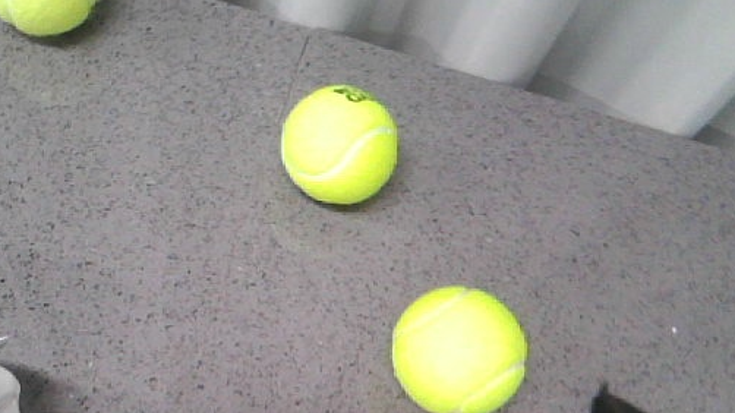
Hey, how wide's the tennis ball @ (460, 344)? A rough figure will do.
Maybe 6 centimeters.
